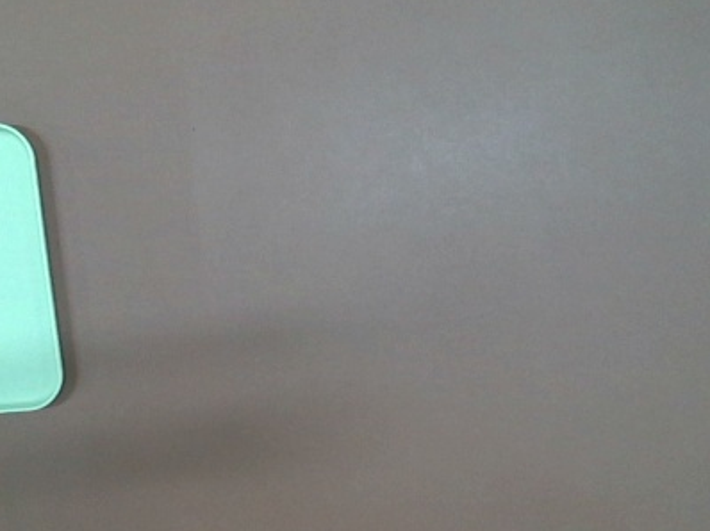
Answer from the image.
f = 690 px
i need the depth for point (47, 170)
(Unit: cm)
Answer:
About 61.3 cm
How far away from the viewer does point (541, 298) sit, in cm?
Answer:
About 63.6 cm
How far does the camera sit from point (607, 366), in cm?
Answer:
About 64.1 cm
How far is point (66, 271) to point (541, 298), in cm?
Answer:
About 43.3 cm
